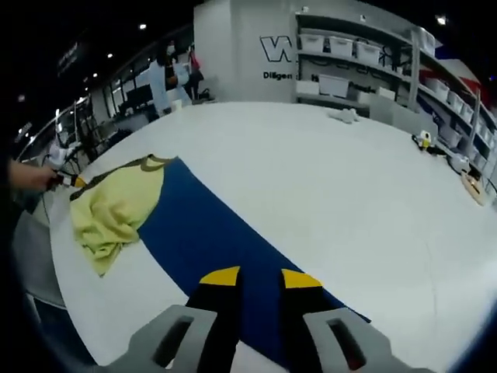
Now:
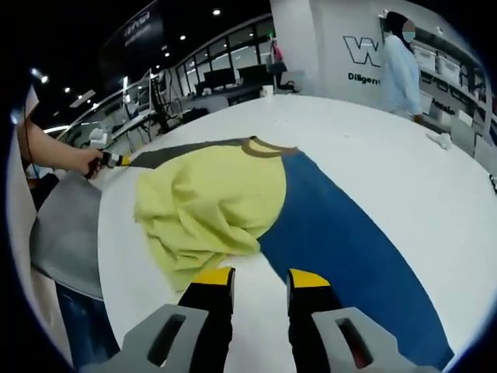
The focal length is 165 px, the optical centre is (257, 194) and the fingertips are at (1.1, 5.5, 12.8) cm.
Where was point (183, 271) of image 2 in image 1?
[99, 259]
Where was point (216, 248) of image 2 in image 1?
[114, 240]
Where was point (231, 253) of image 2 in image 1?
[123, 242]
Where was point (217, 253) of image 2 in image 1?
[117, 243]
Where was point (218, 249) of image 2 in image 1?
[115, 240]
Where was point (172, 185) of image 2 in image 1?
[90, 206]
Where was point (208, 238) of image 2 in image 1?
[110, 235]
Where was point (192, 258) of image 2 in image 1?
[104, 250]
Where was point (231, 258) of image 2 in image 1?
[125, 246]
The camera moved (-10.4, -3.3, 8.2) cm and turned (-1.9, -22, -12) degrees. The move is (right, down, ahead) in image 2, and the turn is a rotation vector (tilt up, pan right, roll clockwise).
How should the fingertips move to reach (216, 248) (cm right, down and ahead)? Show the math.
In image 1: (114, 240)
Lens distortion: significant, but it mostly cancels in the depth
Corrected for the turn = (114, 240) rotated by (1.9, 22, 12) degrees = (196, 207)
Parallax in y = 207 - 248 = -41 px
Pixels from centre = 207 - 194 = 13 px
Depth = (focal length · move down - pixels from centre · move ahead) / parallax = (165 · (-3.3) - 13 · 8.2) / (-41) = (-544.5 - 106.6) / (-41) = -651.1 / (-41) = 15.9 cm
Right of the camera ≈ -4.2 cm
Down from the camera ≈ 5.5 cm
From the fingertips = (right, down, depth) - fingertips = (-4.2, 5.5, 15.9) - (1.1, 5.5, 12.8) = (-5.3, 0.0, 3.1) cm
Between the fingers? no
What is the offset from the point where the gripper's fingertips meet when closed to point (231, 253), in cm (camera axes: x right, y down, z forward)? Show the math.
In image 1: (123, 242)
Lens distortion: significant, but it mostly cancels in the depth
Corrected for the turn = (123, 242) rotated by (1.9, 22, 12) degrees = (202, 210)
Parallax in y = 210 - 253 = -43 px
Pixels from centre = 210 - 194 = 16 px
Depth = (focal length · move down - pixels from centre · move ahead) / parallax = (165 · (-3.3) - 16 · 8.2) / (-43) = (-544.5 - 131.2) / (-43) = -675.7 / (-43) = 15.7 cm
Right of the camera ≈ -2.7 cm
Down from the camera ≈ 6.0 cm
From the fingertips = (right, down, depth) - fingertips = (-2.7, 6.0, 15.7) - (1.1, 5.5, 12.8) = (-3.8, 0.5, 2.9) cm
Between the fingers? no
